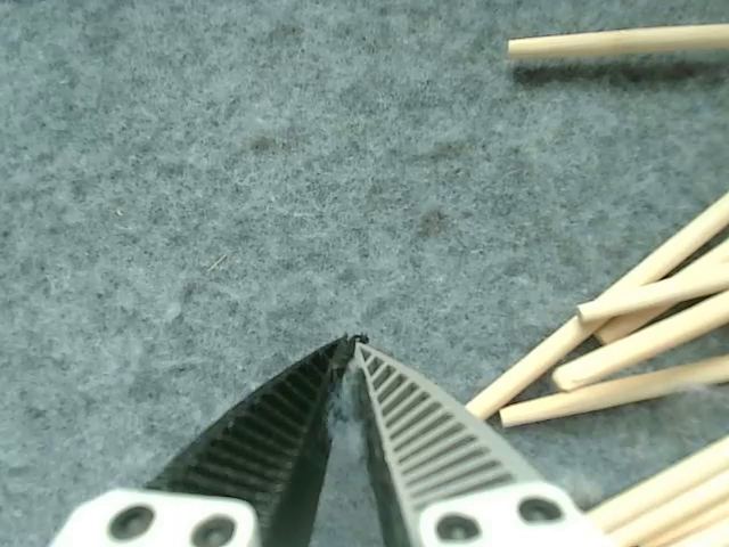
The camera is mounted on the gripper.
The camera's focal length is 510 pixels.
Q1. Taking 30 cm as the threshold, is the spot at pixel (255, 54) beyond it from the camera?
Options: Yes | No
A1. No

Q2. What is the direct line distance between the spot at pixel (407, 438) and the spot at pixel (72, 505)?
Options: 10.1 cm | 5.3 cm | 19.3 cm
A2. 10.1 cm

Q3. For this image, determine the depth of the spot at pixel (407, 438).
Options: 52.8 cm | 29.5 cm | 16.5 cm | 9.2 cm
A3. 9.2 cm

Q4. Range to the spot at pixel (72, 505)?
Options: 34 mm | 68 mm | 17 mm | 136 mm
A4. 136 mm

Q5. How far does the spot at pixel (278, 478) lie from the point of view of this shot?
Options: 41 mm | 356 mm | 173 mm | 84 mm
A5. 84 mm

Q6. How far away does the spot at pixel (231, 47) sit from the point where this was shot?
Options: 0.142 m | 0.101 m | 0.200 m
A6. 0.142 m

